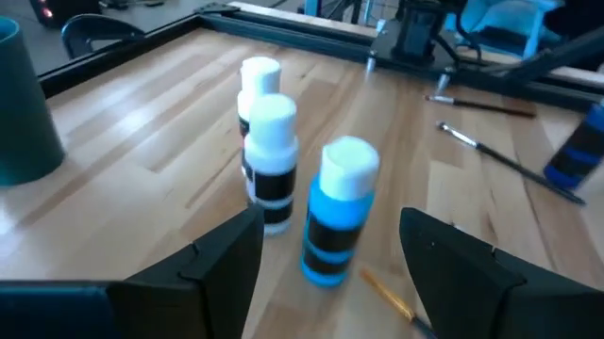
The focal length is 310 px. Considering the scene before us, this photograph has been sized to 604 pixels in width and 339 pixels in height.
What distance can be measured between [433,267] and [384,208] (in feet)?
0.58

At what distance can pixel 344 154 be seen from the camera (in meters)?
0.14

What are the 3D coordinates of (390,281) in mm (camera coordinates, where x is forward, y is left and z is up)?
(205, -58, -74)

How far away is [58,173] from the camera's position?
0.25 m

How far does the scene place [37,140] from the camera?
232 millimetres

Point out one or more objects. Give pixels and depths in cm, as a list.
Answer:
- blue bottle (339, 212): 15.1 cm

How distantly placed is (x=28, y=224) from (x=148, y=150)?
103mm

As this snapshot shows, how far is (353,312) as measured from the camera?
188 millimetres

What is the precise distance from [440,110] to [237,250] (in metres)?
0.38

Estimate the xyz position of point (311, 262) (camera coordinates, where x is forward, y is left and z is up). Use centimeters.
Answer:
(18.6, -0.5, -5.5)

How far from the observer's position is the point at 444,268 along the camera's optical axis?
77 mm

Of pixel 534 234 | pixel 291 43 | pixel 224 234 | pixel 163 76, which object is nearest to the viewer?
pixel 224 234

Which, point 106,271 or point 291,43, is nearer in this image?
point 106,271

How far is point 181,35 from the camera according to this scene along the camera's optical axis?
0.50 meters

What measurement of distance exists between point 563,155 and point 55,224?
43.1 cm

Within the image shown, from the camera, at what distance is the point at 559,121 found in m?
0.39

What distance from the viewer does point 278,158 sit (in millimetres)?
178

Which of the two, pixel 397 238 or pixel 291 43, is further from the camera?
pixel 291 43
